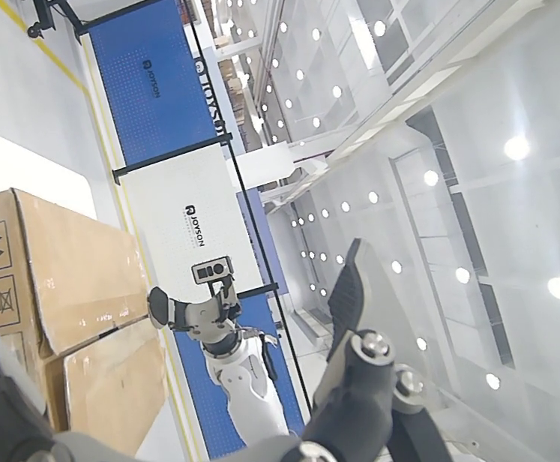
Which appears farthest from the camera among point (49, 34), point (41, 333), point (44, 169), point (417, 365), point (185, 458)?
point (185, 458)

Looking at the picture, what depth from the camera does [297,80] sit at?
685.5 centimetres

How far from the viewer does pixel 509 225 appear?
17.899 ft

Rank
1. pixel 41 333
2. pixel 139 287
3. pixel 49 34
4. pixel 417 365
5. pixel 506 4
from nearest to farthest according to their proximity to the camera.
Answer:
pixel 417 365, pixel 41 333, pixel 139 287, pixel 49 34, pixel 506 4

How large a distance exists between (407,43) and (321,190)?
3095 mm

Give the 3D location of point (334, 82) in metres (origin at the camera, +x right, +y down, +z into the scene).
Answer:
(0.896, -2.483, 6.382)

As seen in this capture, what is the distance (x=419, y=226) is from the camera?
20.861 ft

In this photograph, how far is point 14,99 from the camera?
1.597 m

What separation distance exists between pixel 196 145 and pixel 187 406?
2295 mm

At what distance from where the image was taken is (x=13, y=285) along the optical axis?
0.198m

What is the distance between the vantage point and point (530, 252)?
528.6 centimetres

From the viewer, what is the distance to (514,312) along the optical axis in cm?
552.2

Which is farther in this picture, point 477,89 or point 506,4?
point 477,89

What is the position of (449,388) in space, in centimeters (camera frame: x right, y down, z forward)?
(275.5, 261.0, 672.1)

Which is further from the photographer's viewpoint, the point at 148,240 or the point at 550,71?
the point at 550,71

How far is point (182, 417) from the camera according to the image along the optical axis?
301.2 cm

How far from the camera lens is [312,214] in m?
7.635

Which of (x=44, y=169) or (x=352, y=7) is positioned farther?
(x=352, y=7)

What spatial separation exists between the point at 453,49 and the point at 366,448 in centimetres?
544.5

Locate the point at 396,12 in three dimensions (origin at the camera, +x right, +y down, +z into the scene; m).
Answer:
(1.480, -2.810, 5.031)

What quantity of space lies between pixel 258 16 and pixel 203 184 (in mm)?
3913

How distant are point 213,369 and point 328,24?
19.950 ft

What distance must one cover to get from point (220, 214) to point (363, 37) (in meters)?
3.808
